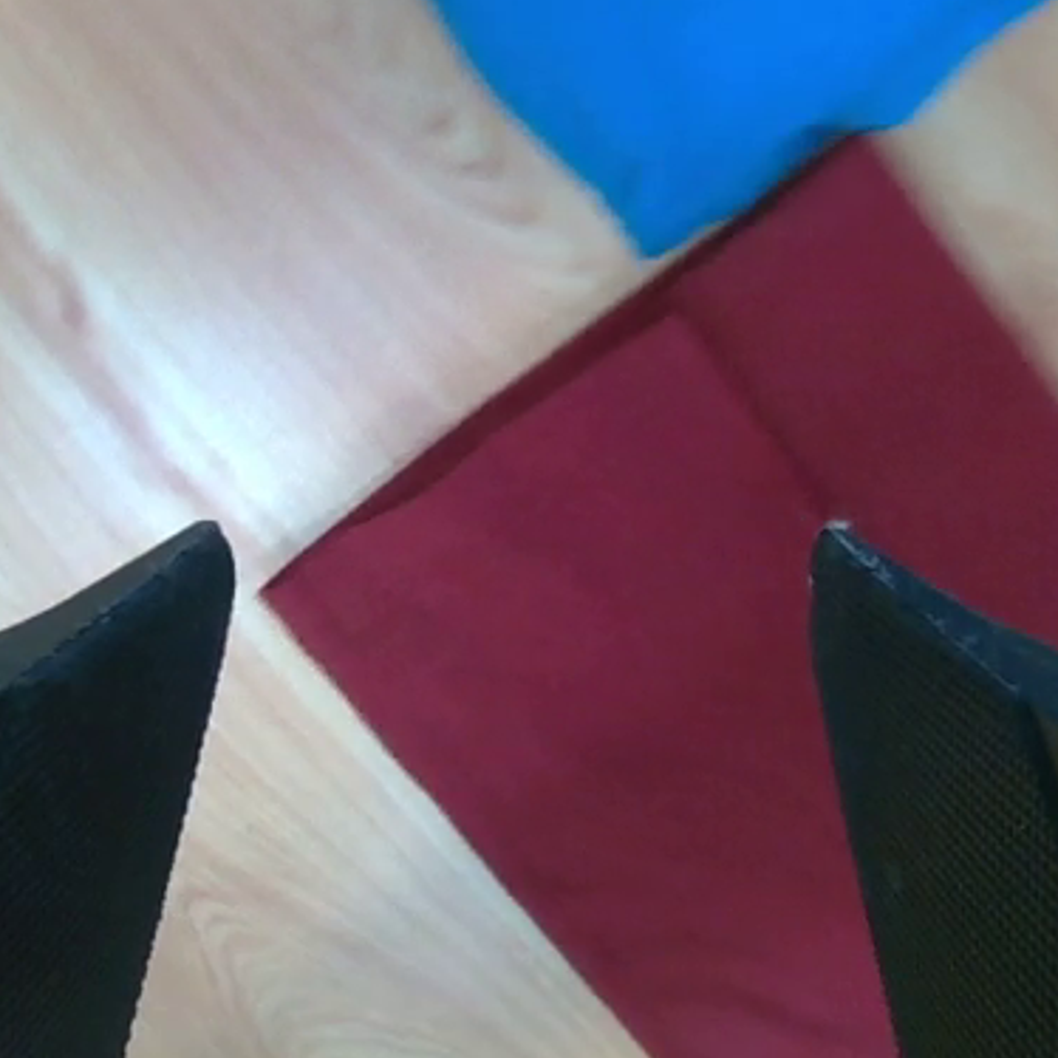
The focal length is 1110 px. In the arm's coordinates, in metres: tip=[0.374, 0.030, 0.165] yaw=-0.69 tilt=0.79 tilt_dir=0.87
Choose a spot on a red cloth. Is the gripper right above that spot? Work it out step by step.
Red cloth: at (558, 612)
Where the gripper would land: (513, 447)
Error right in the image ~ 0.013 m
Error up in the image ~ -0.047 m
Image right, in the arm's axes = (cos(yaw), sin(yaw)) = (cos(-0.69), sin(-0.69)) = (0.771, -0.637)
Image up, in the arm's axes = (-sin(yaw), cos(yaw)) = (0.637, 0.771)
Move = error right * image right + error up * image up = 0.013 * (0.771, -0.637) + (-0.047) * (0.637, 0.771) = (-0.020, -0.045) m
Goal = tip + move = (0.374, 0.030) + (-0.020, -0.045) = (0.354, -0.015) m
Length of the move = sqrt((-0.020)**2 + (-0.045)**2) = 0.049 m
Lined up (within 0.02 m)? 0.049 >= 0.02, so no
